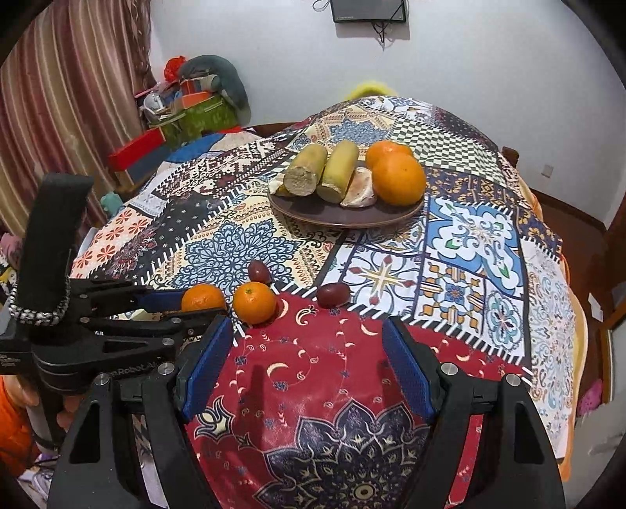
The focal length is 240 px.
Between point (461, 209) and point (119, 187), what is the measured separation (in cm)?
133.4

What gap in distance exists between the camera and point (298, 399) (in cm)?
13.2

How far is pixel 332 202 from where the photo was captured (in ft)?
0.909

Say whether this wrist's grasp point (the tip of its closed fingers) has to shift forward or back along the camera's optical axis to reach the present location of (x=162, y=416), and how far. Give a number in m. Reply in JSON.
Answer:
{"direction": "back", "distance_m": 0.078}

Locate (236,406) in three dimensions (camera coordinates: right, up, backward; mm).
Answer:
(-44, -93, -130)

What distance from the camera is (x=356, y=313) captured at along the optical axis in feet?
0.595

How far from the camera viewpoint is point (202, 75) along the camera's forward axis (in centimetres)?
118.2

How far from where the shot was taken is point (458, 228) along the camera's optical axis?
0.221m

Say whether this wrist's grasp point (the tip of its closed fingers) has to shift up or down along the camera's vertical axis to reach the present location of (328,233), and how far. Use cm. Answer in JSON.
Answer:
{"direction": "up", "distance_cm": 6.3}

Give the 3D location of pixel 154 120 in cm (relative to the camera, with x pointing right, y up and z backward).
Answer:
(-109.7, 100.4, -128.6)

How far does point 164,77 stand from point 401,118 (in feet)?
6.592

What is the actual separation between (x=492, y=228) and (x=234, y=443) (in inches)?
13.07

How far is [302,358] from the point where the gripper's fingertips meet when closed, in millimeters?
42

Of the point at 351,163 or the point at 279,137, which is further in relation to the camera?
the point at 279,137

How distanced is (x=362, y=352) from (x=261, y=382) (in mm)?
72

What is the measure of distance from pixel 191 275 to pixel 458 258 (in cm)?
26.6

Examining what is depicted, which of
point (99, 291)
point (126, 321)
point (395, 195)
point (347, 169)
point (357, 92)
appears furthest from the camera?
point (357, 92)

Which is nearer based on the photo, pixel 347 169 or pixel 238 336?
pixel 238 336

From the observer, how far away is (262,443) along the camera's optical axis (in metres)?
0.111

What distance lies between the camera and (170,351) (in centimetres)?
10.3

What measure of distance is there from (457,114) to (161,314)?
1568mm

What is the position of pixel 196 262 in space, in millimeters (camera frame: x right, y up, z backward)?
(-117, -4, -242)

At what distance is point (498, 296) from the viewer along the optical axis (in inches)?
6.94

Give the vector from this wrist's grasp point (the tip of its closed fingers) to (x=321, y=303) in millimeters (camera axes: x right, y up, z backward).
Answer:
(11, 2, -59)

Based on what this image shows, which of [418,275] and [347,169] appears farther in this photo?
[347,169]

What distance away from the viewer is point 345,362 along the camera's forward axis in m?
0.151

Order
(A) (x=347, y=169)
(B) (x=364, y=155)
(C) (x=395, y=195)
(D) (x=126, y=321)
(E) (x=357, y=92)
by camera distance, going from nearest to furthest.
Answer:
(D) (x=126, y=321) < (C) (x=395, y=195) < (A) (x=347, y=169) < (B) (x=364, y=155) < (E) (x=357, y=92)
